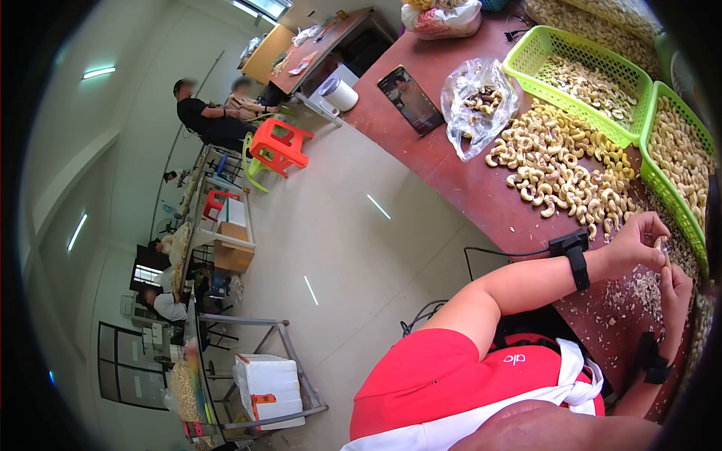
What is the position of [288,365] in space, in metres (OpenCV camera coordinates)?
(-0.491, 0.822, 1.123)

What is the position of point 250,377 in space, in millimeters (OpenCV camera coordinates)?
(-670, 834, 950)

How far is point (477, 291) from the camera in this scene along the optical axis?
295mm

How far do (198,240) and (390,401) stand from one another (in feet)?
7.23

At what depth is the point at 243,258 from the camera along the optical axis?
2115mm

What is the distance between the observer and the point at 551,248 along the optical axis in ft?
0.89

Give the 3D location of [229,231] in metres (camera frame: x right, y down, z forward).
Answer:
(-1.510, 0.056, 2.126)

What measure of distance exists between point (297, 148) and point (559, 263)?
6.585 feet

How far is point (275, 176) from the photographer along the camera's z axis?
2.26 metres

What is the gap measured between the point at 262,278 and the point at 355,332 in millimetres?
1236

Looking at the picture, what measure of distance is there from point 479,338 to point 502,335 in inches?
8.02

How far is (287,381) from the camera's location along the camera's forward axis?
106.8 cm

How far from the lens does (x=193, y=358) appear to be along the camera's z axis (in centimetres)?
74.7

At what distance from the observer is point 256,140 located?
1.70 m

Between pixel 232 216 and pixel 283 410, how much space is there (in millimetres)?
2190

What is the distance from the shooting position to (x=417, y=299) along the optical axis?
3.263 ft

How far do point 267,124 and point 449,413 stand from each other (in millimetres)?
2046

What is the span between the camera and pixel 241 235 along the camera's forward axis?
7.372 feet
